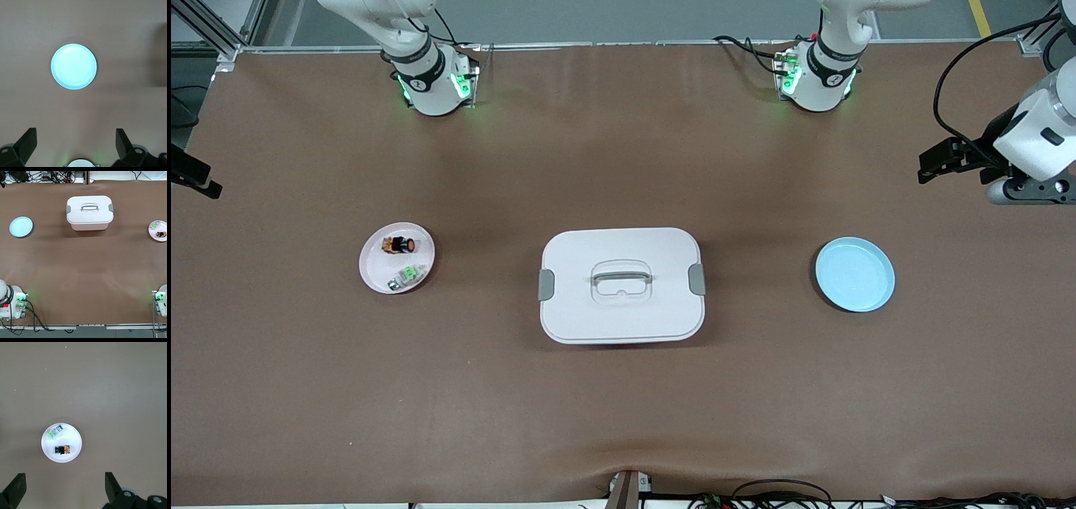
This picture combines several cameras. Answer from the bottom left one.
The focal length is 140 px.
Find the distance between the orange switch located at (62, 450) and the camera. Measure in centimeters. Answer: 60.1 cm
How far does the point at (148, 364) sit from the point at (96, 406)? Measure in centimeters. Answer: 29.1 cm
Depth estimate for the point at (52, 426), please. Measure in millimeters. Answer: 603 mm
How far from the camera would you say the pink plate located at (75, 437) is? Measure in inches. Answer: 24.6 in
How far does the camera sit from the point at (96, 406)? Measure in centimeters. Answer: 61.6 cm
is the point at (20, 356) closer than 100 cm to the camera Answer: yes
